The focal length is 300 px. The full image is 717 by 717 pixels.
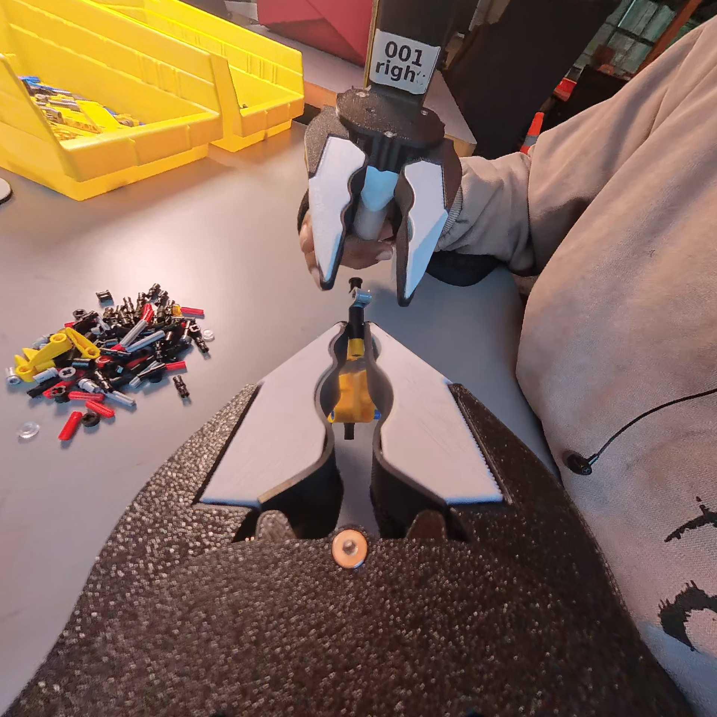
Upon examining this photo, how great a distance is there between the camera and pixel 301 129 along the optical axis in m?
0.567

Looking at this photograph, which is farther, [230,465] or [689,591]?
[689,591]

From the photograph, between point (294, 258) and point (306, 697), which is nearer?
point (306, 697)

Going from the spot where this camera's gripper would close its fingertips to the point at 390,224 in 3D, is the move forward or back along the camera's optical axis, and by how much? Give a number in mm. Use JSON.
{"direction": "forward", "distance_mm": 80}

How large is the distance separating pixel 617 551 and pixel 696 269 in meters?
0.177

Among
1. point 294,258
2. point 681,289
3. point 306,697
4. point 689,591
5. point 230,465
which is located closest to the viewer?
point 306,697

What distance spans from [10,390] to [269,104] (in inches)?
18.84

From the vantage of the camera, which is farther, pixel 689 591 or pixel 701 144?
pixel 701 144

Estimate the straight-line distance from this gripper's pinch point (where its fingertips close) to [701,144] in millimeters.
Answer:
264

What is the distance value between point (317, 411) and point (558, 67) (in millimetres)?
1241

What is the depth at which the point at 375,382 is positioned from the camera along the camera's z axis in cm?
10.7

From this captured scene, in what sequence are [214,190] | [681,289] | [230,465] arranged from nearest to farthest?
[230,465] → [681,289] → [214,190]

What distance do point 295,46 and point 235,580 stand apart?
1.076 meters

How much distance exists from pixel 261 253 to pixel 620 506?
0.349 metres

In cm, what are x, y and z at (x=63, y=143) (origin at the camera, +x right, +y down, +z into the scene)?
(-23.6, -17.2, 24.1)

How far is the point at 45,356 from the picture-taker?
17.6 cm

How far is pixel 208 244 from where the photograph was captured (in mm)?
292

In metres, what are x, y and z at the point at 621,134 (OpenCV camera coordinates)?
(0.241, -0.205, 0.276)

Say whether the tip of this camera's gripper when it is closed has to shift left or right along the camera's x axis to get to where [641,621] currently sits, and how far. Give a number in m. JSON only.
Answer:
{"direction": "right", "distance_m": 0.156}

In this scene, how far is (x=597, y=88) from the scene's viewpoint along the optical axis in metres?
2.327

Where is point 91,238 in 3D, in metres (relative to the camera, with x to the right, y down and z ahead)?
(-0.229, -0.102, 0.258)

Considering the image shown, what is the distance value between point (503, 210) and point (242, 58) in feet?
1.681

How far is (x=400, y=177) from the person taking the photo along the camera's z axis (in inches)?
7.19

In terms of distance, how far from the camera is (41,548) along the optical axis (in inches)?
5.29

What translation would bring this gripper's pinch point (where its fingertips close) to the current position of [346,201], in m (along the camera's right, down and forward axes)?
(-0.006, -0.068, 0.006)

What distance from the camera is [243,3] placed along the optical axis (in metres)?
0.898

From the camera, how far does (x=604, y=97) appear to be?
2.284m
